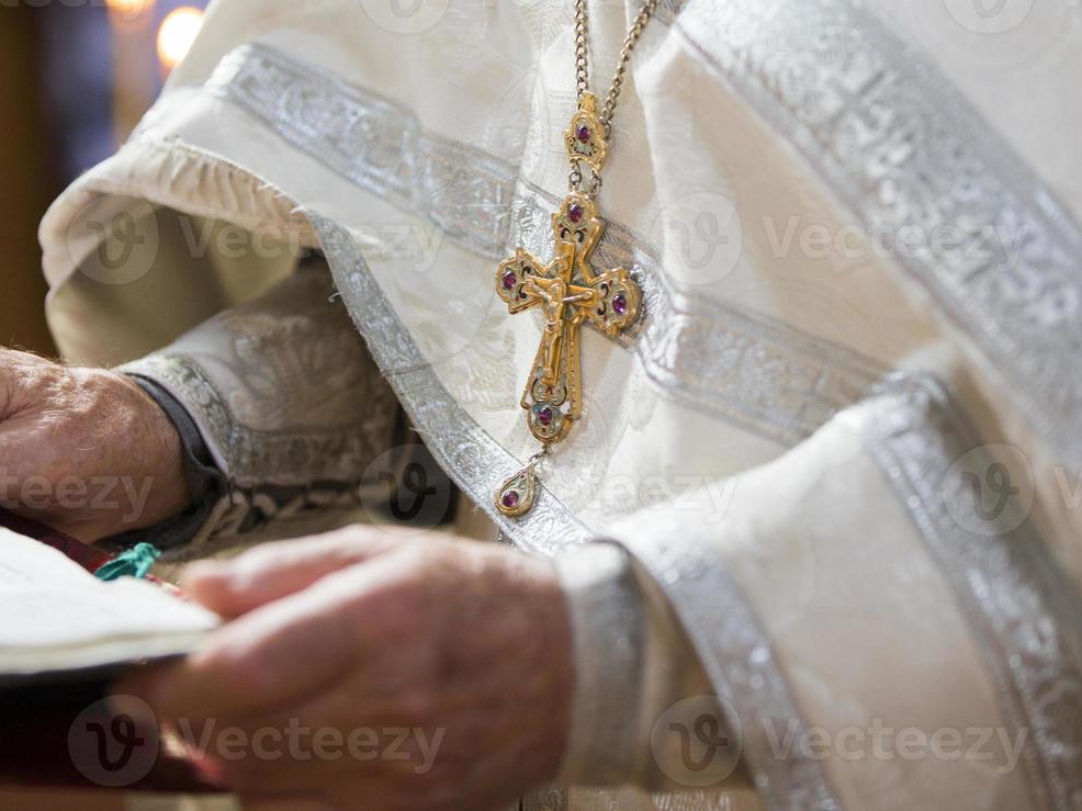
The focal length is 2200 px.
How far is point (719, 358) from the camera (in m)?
0.698
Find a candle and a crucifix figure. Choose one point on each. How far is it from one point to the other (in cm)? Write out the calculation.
Candle: pixel (131, 24), depth ≈ 138.8 cm
Crucifix figure: pixel (563, 308), depth ≈ 76.6 cm
Offset in the image plane ≈ 30.1 cm
Depth offset = 138.8 − 76.6 = 62.2 cm
Distance = √(offset in the image plane² + depth offset²) = √(30.1² + 62.2²) = 69.1 cm
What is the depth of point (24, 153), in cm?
193.9
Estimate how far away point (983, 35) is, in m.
0.666
